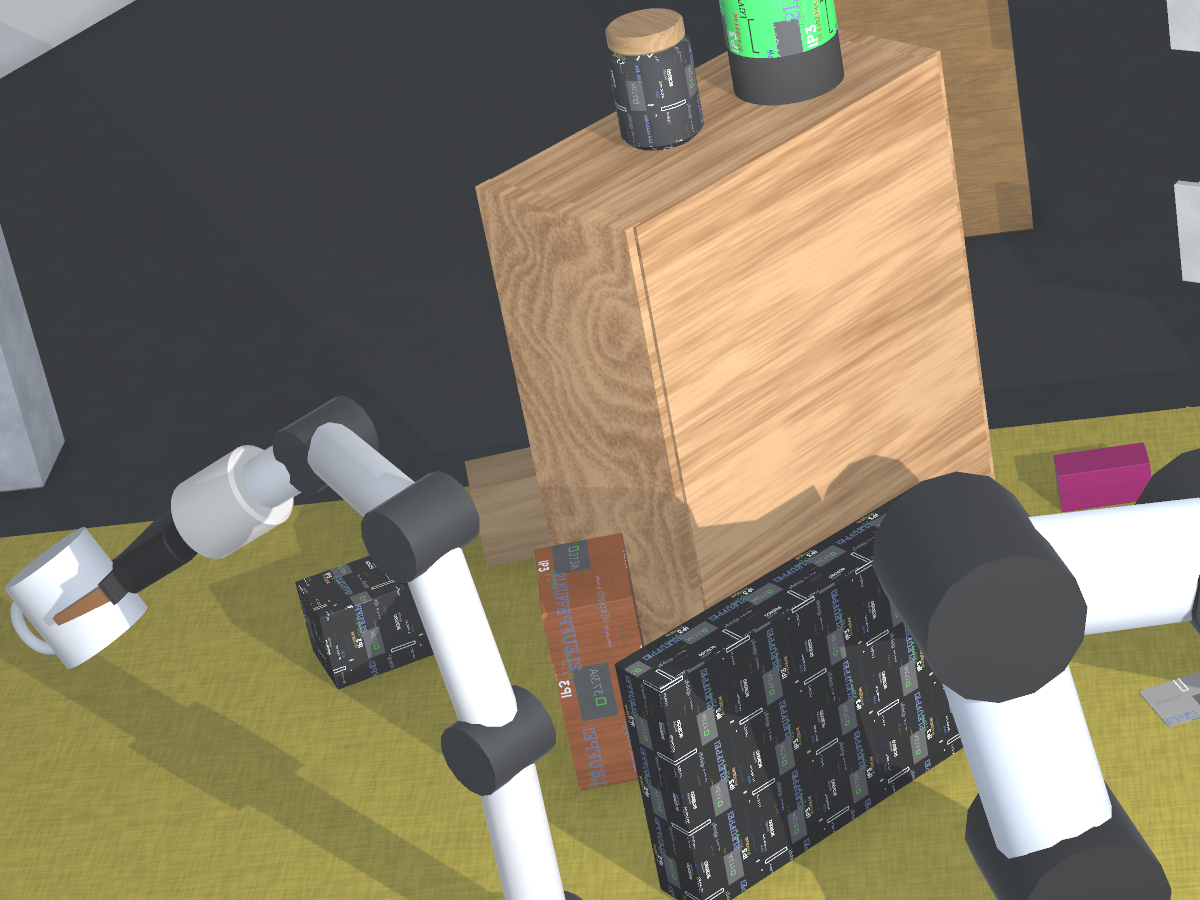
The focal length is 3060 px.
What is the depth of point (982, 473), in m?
2.588
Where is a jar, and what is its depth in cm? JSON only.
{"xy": [653, 79], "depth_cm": 231.0}
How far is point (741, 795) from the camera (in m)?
2.174
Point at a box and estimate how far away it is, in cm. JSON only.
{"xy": [361, 622], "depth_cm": 252.2}
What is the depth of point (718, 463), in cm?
235.6
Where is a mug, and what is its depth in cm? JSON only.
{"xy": [62, 589], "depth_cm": 241.3}
